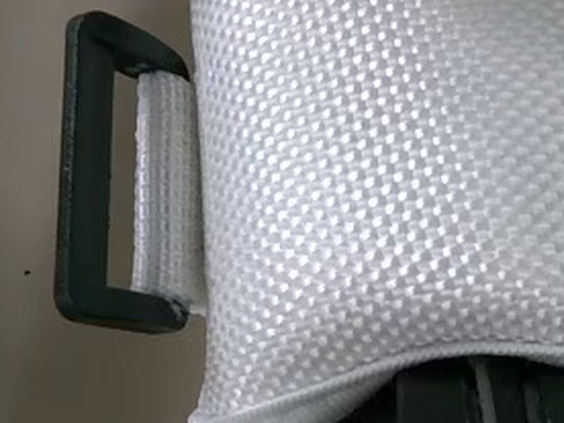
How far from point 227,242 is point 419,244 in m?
0.023

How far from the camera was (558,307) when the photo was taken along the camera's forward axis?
0.224 ft

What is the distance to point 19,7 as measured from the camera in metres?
0.176

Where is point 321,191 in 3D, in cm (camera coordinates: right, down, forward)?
(0.4, -0.2, 8.0)

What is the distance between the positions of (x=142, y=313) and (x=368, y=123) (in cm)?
3.3

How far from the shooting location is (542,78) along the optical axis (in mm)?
77

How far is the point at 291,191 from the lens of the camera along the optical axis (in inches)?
3.21

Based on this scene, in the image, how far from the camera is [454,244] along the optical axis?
0.233ft

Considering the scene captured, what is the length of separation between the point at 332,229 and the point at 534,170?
0.020 metres

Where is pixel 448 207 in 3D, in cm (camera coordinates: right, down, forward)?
(1.5, 0.0, 7.3)

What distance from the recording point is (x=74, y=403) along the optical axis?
127mm

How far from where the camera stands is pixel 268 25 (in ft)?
0.291

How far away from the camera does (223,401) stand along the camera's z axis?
84 millimetres

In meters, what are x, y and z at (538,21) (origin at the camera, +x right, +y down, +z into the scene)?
(0.026, -0.019, 0.080)

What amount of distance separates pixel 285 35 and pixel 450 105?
0.066 feet

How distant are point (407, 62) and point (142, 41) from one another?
0.037m

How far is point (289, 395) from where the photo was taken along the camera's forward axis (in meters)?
0.077
